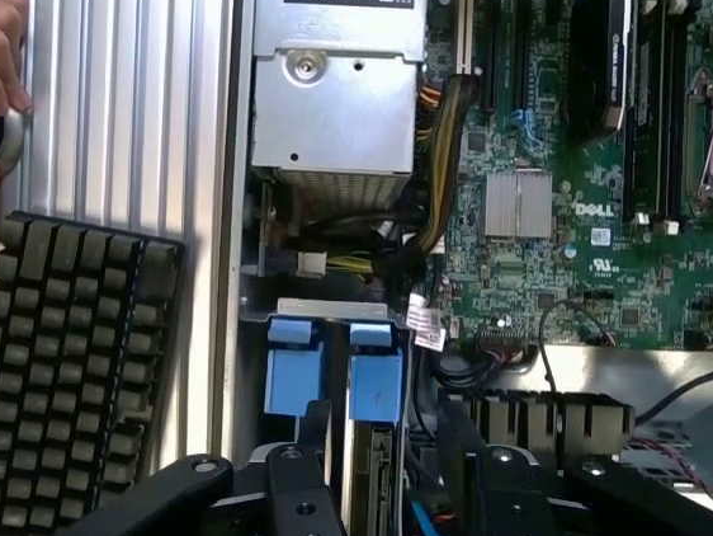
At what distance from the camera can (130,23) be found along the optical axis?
36.2 centimetres

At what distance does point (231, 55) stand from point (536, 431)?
235 mm

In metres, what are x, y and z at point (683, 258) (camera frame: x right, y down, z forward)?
(0.225, -0.007, 0.344)

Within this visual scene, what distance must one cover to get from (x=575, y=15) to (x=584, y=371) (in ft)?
0.780

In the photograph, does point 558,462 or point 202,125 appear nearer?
point 558,462

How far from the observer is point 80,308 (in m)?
0.325

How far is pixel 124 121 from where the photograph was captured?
14.26 inches

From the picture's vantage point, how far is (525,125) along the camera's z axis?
32.8 cm

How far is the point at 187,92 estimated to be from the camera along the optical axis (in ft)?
1.191

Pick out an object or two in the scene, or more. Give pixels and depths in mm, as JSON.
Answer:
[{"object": "keyboard", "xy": [57, 382], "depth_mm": 330}, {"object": "green motherboard", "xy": [603, 206], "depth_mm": 343}, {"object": "disk", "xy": [371, 459], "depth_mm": 209}]

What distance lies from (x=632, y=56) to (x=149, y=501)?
306 mm

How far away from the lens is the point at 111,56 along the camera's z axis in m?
0.362

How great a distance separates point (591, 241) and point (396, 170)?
0.686ft

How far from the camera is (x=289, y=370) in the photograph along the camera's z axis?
202 millimetres

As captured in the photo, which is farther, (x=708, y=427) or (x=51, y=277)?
(x=51, y=277)

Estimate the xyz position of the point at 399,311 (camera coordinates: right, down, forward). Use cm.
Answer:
(2.4, 2.5, 28.6)

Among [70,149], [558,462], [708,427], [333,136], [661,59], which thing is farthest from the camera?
[70,149]

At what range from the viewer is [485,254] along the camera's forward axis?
0.341 meters
